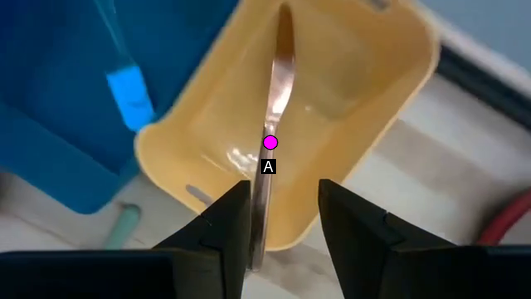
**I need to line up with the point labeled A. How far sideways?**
left 6 millimeters

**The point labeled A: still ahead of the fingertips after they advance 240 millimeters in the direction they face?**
no

